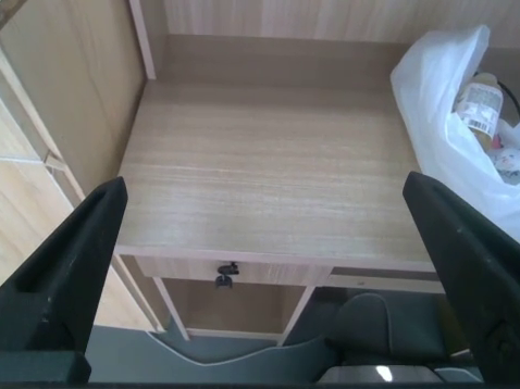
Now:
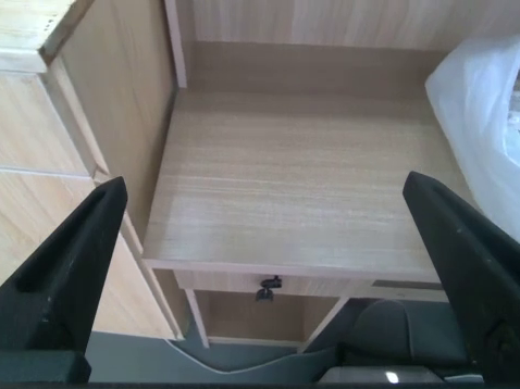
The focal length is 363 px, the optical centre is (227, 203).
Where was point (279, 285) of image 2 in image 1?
[235, 271]
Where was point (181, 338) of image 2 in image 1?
[161, 330]
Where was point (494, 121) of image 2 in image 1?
[440, 109]
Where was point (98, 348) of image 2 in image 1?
hidden
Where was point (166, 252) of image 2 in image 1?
[128, 238]
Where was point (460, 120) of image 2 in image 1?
[417, 110]
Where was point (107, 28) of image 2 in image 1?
[55, 16]
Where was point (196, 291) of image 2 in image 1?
[164, 280]
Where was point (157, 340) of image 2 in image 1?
[138, 332]
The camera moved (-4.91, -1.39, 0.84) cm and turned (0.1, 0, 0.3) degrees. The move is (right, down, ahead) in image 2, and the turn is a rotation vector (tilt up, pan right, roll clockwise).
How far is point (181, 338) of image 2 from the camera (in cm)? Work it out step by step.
In image 1: (161, 330)
Lens distortion: small
Without the rotation = (161, 330) rotated by (-0.1, 0, -0.3) degrees = (162, 331)
Parallax in x = 162 - 181 = -19 px
Pixels from centre = 162 - 227 = -65 px
Depth = (focal length · move right - pixels from centre · move ahead) / parallax = (363 · (-4.91) - (-65) · 0.84) / (-19) = (-1782.33 - (-54.6)) / (-19) = -1727.73 / (-19) = 90.9 cm
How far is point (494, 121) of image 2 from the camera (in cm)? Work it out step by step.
In image 1: (440, 109)
Lens distortion: small
Without the rotation = (440, 109) rotated by (-0.1, 0, -0.3) degrees = (439, 109)
Parallax in x = 439 - 494 = -55 px
Pixels from centre = 439 - 227 = 212 px
Depth = (focal length · move right - pixels from centre · move ahead) / parallax = (363 · (-4.91) - 212 · 0.84) / (-55) = (-1782.33 - 178.08) / (-55) = -1960.41 / (-55) = 35.6 cm
